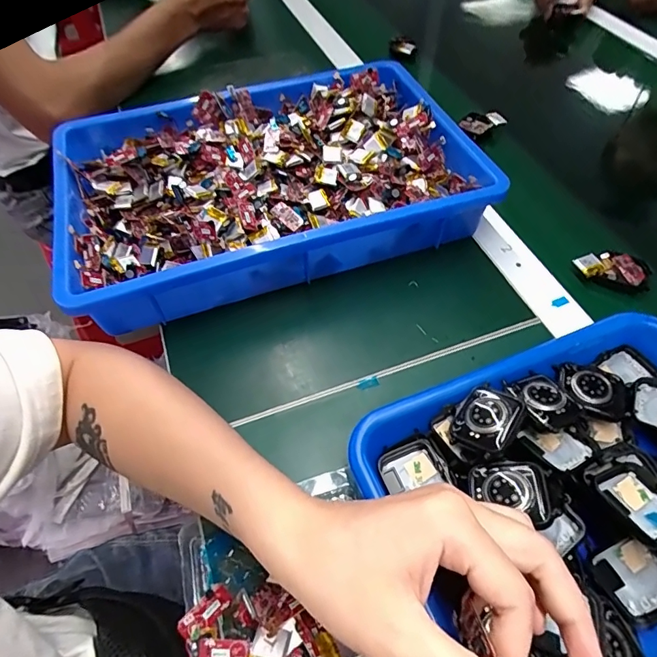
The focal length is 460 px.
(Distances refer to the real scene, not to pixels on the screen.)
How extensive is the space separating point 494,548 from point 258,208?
311mm

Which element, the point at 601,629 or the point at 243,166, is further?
the point at 243,166

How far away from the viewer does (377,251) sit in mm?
398

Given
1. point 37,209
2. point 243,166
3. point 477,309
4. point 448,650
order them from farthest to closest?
1. point 37,209
2. point 477,309
3. point 243,166
4. point 448,650

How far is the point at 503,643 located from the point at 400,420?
131 mm

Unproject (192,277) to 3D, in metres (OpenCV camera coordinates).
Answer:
(-0.100, -0.037, 0.335)

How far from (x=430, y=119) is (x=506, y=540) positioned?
357 millimetres

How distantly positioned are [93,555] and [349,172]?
1.519ft

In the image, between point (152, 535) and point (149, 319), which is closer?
point (149, 319)

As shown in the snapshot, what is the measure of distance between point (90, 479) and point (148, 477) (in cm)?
66.6

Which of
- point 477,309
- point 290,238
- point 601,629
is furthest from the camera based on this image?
point 477,309

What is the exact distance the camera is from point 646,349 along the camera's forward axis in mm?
316

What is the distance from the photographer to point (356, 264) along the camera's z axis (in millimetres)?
405

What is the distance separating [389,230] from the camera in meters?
0.37

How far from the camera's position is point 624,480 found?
25.7 cm

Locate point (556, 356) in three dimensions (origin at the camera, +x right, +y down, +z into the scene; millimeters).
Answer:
(154, 19, 309)

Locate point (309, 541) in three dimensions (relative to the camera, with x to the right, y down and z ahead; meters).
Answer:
(-0.008, 0.092, 0.198)

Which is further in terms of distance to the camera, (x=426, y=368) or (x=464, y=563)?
(x=426, y=368)

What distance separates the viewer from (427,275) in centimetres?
44.6

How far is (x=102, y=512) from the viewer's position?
79.8cm

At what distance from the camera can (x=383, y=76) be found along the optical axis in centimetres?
47.4

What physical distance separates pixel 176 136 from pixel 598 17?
0.68m

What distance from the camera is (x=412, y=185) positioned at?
405mm
